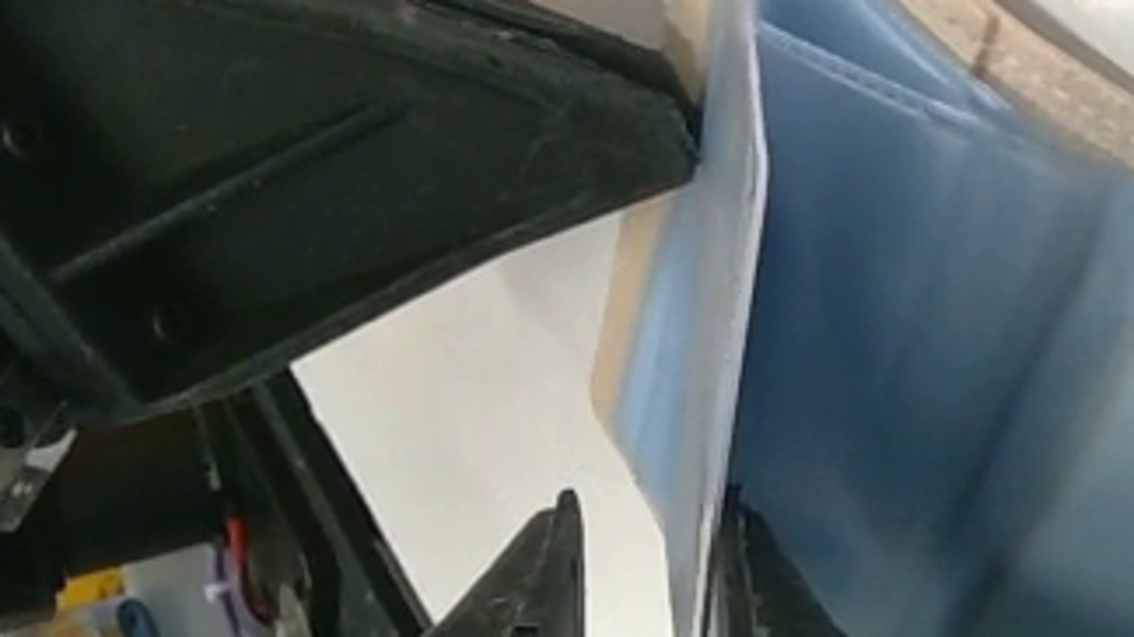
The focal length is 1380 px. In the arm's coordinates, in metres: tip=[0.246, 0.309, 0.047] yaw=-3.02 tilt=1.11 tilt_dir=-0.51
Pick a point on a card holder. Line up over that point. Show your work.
Card holder: pixel (1083, 470)
Where the gripper would land: (835, 488)
Offset right in the picture ≈ 0.036 m
Offset up in the picture ≈ 0.015 m
Picture right, in the arm's axes = (cos(yaw), sin(yaw)) = (cos(-3.02), sin(-3.02)) = (-0.993, -0.121)
Picture up, in the arm's axes = (-sin(yaw), cos(yaw)) = (0.121, -0.993)
Move = offset right × picture right + offset up × picture up = 0.036 × (-0.993, -0.121) + 0.015 × (0.121, -0.993) = (-0.034, -0.019) m
Target = tip + move = (0.246, 0.309) + (-0.034, -0.019) = (0.212, 0.290) m
Distance to move = √((-0.034)² + (-0.019)²) = 0.039 m
Lined up already (within 0.02 m)? 0.039 ≥ 0.02, so no
